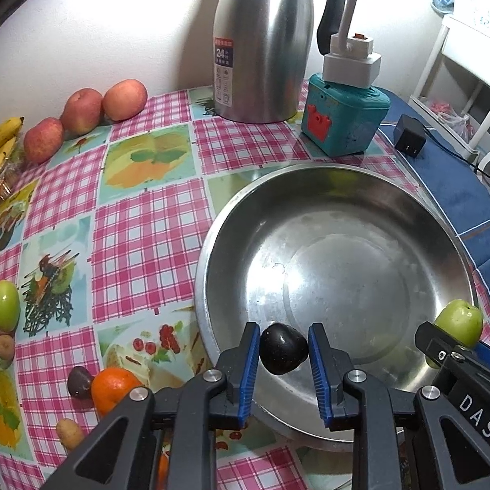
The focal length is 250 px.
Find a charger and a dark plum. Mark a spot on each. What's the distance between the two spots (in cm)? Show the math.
Charger: pixel (409, 137), depth ≈ 27.8 cm
Dark plum: pixel (282, 353), depth ≈ 10.4 cm
Offset across the image ≈ 28.3 cm
Depth offset = 27.8 - 10.4 = 17.4 cm
Distance = √(offset across the image² + depth offset²) = √(28.3² + 17.4²) = 33.2 cm
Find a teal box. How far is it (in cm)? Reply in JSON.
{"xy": [343, 117], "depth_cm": 21.5}
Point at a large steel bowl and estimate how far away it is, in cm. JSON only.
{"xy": [237, 207], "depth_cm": 18.0}
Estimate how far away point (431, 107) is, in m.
0.424
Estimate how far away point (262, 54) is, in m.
0.203
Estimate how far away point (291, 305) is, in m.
0.184
